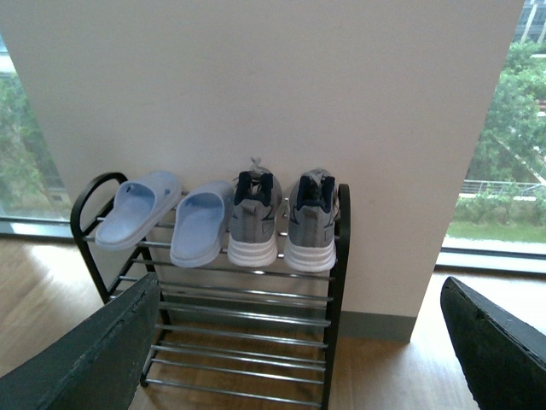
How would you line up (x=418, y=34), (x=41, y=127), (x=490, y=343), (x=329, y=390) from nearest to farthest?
(x=490, y=343) → (x=418, y=34) → (x=41, y=127) → (x=329, y=390)

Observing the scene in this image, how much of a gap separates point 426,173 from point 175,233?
1.508 ft

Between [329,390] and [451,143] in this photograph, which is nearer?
[451,143]

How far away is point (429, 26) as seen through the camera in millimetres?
500

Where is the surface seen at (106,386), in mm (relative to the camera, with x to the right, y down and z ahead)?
(-36, 38, 73)

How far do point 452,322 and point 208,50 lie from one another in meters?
0.565

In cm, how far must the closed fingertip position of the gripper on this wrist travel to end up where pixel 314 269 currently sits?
44.0

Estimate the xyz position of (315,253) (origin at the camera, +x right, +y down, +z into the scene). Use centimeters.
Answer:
(6.5, 6.8, 52.4)

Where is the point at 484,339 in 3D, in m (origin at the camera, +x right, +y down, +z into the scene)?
(0.051, 0.031, 0.081)

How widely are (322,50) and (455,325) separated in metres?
0.525

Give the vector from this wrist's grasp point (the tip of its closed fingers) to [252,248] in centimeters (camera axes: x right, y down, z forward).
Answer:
(-4.1, 4.3, 46.1)

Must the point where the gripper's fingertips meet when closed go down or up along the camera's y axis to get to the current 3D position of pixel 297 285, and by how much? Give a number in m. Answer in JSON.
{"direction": "down", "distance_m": 0.172}

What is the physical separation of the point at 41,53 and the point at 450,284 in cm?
73.1

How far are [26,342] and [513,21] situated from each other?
63.52 inches

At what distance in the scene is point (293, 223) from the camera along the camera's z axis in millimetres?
531

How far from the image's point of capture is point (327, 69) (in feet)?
1.794

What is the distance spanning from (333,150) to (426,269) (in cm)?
35.0

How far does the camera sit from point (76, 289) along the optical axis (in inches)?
56.09

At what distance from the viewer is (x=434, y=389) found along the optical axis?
872 millimetres

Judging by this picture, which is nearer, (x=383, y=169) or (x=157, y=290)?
(x=157, y=290)

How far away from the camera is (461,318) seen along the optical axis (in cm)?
8.9

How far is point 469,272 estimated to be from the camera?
1.163 meters

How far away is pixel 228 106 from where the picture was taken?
1.946 feet

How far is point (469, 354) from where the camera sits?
0.283 ft

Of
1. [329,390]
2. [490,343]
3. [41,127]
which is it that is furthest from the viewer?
[329,390]

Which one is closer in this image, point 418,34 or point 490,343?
point 490,343

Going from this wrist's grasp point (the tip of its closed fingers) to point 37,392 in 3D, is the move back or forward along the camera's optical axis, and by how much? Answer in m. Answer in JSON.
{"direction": "back", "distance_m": 0.043}
